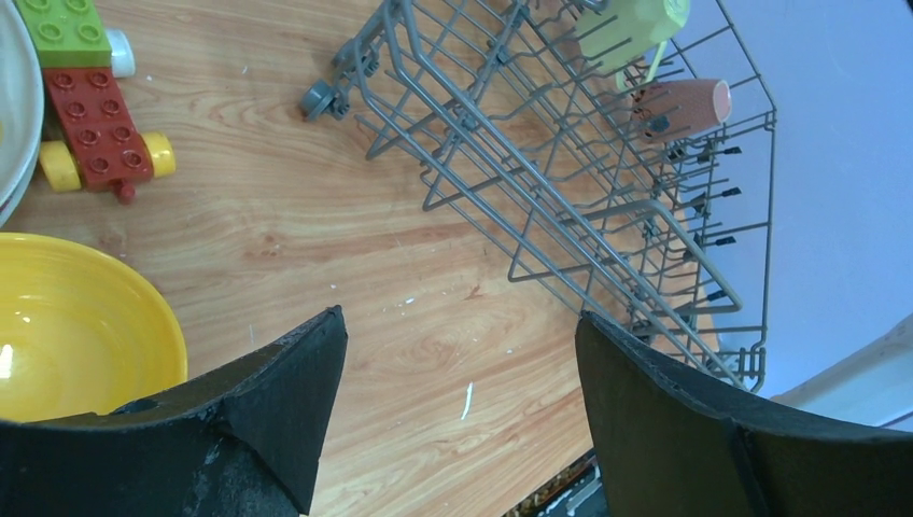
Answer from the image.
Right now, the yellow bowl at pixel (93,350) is 19 centimeters from the gripper tips.
